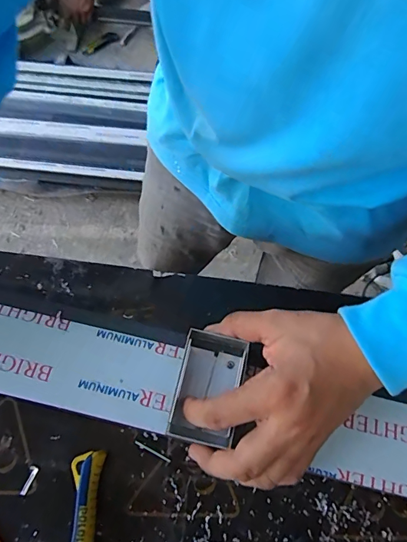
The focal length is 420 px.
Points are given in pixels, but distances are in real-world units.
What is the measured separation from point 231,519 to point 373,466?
0.12 m

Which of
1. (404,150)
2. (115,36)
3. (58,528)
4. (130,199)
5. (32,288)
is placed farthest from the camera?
(115,36)

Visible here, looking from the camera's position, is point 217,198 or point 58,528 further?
point 217,198

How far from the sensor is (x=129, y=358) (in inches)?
12.97

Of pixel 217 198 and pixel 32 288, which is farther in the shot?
pixel 217 198

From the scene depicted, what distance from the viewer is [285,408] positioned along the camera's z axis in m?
0.26

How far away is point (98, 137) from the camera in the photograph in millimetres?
1233

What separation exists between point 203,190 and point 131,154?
0.84 m

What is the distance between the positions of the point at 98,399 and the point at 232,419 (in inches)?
4.18

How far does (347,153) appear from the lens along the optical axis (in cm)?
27.7

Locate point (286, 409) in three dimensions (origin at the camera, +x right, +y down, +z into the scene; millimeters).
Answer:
(51, 85, 260)

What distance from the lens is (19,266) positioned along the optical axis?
42.8cm

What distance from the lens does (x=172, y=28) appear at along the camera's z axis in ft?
0.94

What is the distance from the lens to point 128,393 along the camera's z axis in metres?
0.32

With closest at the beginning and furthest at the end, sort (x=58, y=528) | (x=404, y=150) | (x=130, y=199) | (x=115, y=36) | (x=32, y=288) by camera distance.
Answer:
(x=404, y=150)
(x=58, y=528)
(x=32, y=288)
(x=130, y=199)
(x=115, y=36)

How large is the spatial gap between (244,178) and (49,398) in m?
0.24

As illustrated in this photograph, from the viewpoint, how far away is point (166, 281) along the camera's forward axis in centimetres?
42.9

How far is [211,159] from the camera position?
37.5 centimetres

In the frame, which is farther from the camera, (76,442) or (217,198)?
(217,198)

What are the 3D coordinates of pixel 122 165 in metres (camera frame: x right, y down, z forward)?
(-0.240, -0.314, 1.243)

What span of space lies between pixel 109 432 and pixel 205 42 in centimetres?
31.9

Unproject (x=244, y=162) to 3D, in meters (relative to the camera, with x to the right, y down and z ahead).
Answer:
(0.034, -0.090, 0.343)

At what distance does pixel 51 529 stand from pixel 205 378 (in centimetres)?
17.5
